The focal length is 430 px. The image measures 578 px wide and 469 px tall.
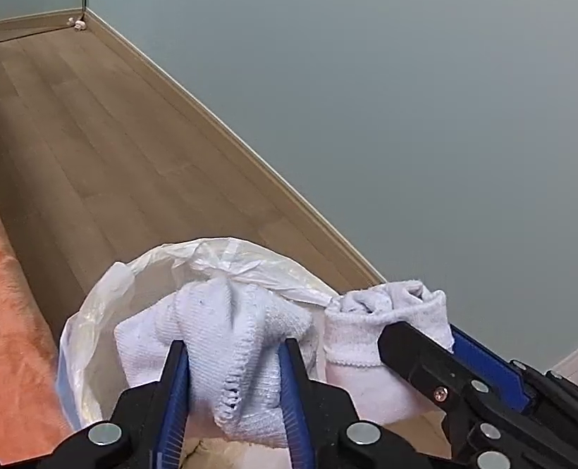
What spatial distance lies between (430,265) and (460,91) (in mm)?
406

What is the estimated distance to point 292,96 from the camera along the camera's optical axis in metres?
1.093

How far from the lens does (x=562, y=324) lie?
77.9cm

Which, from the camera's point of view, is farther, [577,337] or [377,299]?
[577,337]

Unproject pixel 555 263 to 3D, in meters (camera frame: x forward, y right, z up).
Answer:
(0.759, 0.544, -0.056)

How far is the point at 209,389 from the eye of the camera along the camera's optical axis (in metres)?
0.108

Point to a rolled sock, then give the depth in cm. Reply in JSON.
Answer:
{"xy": [225, 345], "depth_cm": 10.9}

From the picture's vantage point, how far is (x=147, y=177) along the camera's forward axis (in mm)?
1168

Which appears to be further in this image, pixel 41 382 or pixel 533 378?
pixel 41 382

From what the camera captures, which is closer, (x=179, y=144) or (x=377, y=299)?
(x=377, y=299)

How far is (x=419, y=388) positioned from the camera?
14.3 cm

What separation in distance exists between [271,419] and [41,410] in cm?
25.7

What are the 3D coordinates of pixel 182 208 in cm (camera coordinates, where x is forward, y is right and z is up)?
(113.4, -28.4, 6.9)

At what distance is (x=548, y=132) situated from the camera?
685 millimetres

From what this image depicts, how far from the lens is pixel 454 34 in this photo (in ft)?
2.432

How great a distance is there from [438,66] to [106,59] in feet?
4.359

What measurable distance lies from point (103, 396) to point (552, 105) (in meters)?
0.807

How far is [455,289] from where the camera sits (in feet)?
3.136
